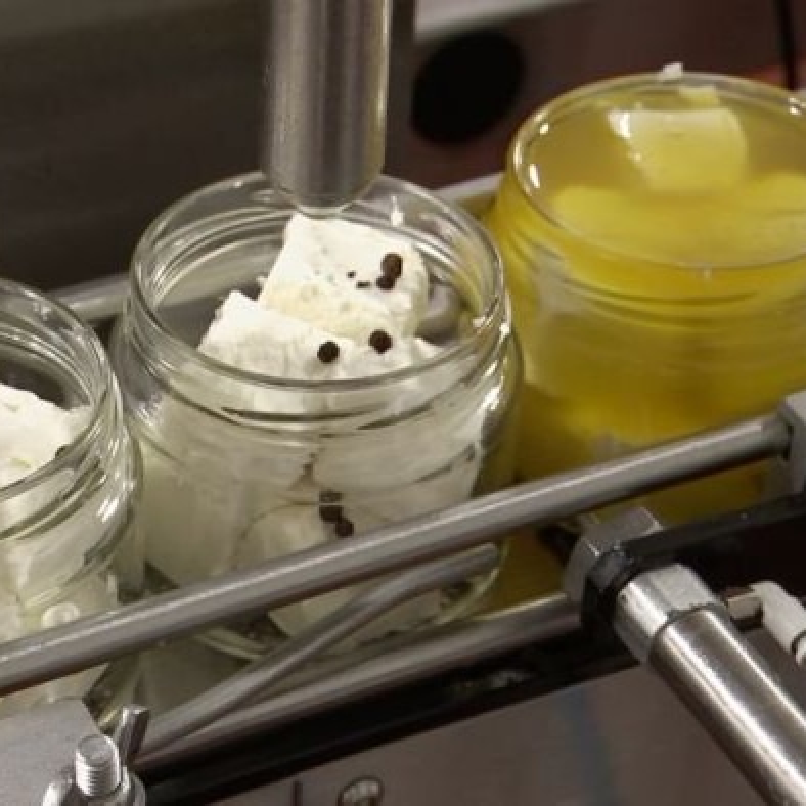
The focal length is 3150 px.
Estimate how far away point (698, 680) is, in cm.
55.3
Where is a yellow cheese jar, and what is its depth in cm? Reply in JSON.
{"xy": [682, 266], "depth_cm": 61.3}
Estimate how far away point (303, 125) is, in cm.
53.8
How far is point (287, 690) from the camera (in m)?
0.58
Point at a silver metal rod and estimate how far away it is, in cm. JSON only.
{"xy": [260, 590], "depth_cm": 55.9}
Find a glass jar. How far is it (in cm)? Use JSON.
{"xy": [303, 432], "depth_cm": 58.5}
